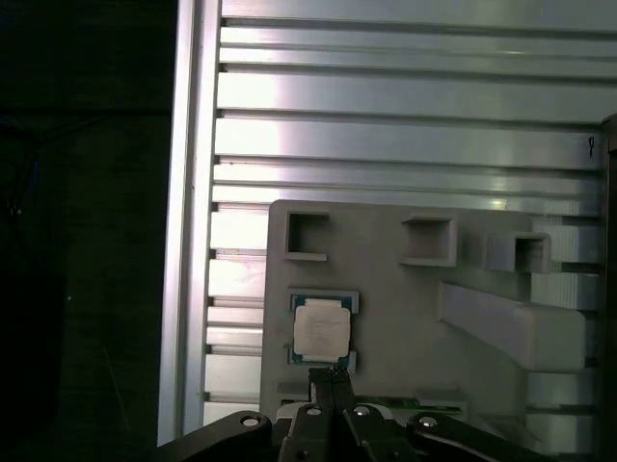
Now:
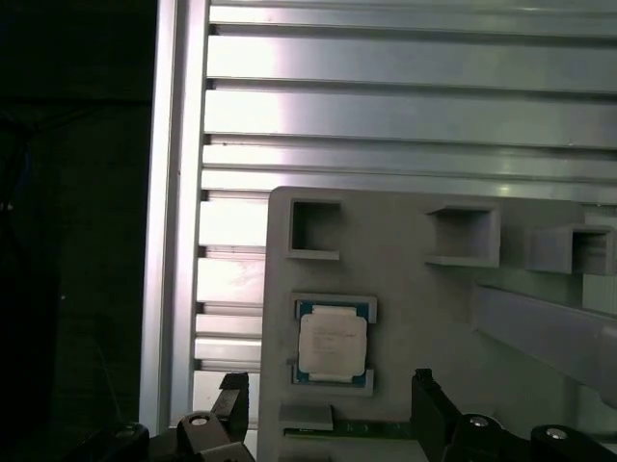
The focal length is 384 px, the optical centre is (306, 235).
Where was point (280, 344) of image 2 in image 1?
[278, 331]
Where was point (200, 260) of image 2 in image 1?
[211, 261]
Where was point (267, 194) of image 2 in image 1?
[268, 206]
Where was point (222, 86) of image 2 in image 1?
[230, 115]
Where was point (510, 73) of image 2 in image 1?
[471, 105]
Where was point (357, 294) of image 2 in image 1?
[342, 289]
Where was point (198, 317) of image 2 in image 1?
[209, 309]
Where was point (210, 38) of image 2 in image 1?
[220, 74]
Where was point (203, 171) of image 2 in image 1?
[214, 187]
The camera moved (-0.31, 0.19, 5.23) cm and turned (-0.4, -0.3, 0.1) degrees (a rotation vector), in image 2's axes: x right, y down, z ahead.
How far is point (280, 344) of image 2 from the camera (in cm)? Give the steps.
Same point in image 1: (278, 331)
Lens distortion: small
Corrected for the turn = (278, 331) rotated by (0.4, 0.3, -0.1) degrees = (280, 328)
Disparity in y = 328 - 344 = -16 px
Pixels from centre = 328 - 235 = 93 px
Depth = (focal length * move down - pixels from centre * move ahead) / disparity = (384 * 0.19 - 93 * 5.23) / (-16) = (72.96 - 486.39) / (-16) = -413.43 / (-16) = 25.8 cm
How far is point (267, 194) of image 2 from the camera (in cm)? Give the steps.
Same point in image 1: (268, 206)
Lens distortion: small
Corrected for the turn = (268, 206) rotated by (0.4, 0.3, -0.1) degrees = (270, 203)
Disparity in y = 203 - 194 = 9 px, too small to triangulate
Depth by eye ~ 27.2 cm
